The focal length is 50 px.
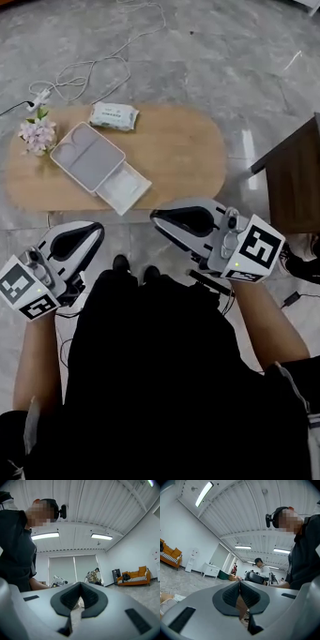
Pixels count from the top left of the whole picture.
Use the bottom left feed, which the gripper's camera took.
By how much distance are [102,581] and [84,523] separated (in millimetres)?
3493

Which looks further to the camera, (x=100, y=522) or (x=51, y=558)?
(x=51, y=558)

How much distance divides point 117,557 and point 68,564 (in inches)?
135.53

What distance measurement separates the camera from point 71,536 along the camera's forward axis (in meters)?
2.134

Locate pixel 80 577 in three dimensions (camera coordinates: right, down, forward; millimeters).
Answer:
(45, 1119, 2942)

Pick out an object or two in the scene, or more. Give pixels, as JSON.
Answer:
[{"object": "orange sofa", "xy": [134, 575]}]

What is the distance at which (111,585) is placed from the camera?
2859mm

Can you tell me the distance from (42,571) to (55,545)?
185.4 centimetres

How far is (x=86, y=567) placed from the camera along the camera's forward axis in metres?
3.239

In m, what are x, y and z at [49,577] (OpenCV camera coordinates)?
(-1.880, 1.100, 2.582)

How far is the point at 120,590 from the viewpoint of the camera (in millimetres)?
1622

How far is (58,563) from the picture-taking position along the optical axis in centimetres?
298.1

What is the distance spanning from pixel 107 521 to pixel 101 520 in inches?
11.04

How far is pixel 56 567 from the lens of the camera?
286.4 cm

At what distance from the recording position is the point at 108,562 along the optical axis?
3.494m

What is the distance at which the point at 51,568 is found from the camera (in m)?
2.787

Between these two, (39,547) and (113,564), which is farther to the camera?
(113,564)

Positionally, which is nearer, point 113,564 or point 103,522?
point 103,522
